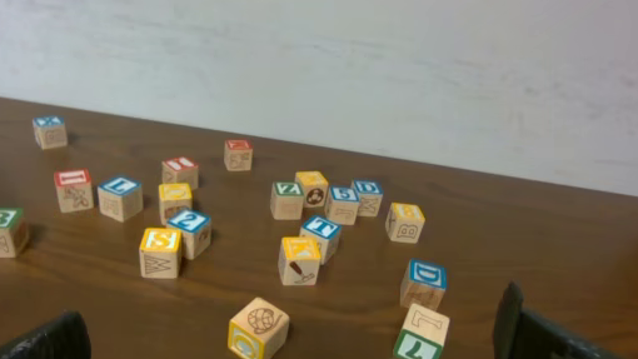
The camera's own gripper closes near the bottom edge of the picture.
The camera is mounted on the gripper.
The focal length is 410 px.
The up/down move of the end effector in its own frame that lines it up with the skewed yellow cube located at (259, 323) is 12 centimetres down.
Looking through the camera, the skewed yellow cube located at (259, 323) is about 27 centimetres away.
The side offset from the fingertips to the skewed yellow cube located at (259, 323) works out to 2 centimetres left.
